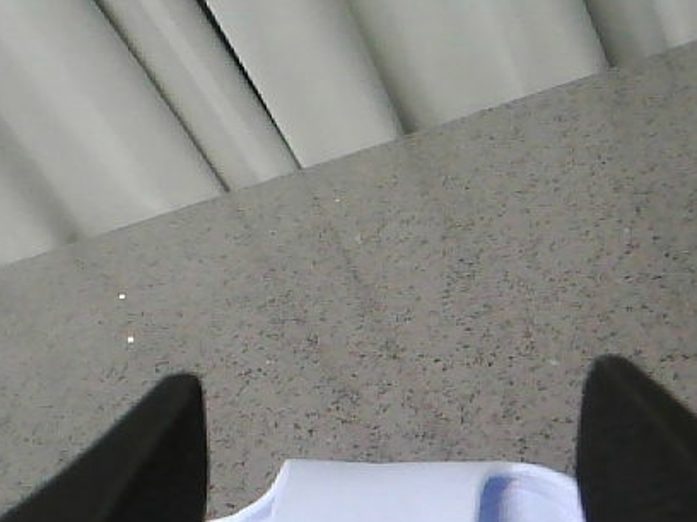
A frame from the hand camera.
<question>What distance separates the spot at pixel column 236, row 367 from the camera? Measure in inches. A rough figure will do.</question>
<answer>around 20 in</answer>
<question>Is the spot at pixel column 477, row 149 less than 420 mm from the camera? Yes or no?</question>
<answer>no</answer>
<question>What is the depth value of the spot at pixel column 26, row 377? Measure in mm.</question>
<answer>around 623 mm</answer>
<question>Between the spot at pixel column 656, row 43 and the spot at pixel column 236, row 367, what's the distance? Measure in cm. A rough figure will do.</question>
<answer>around 37 cm</answer>
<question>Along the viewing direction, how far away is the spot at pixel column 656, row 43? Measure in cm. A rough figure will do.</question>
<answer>around 59 cm</answer>
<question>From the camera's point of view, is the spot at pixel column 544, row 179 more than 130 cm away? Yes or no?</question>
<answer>no</answer>
